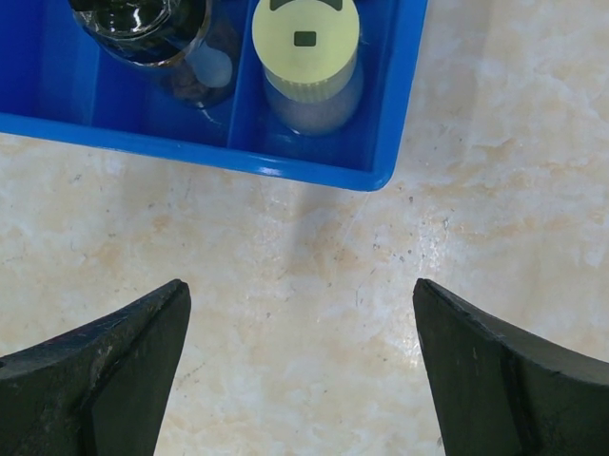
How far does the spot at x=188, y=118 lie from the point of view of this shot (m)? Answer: 0.293 metres
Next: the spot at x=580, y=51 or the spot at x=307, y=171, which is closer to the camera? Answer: the spot at x=307, y=171
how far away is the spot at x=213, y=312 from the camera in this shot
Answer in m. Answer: 0.309 metres
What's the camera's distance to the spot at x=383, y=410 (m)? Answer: 0.304 metres
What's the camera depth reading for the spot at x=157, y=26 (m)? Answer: 0.180 metres
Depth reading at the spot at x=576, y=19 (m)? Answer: 0.269 metres
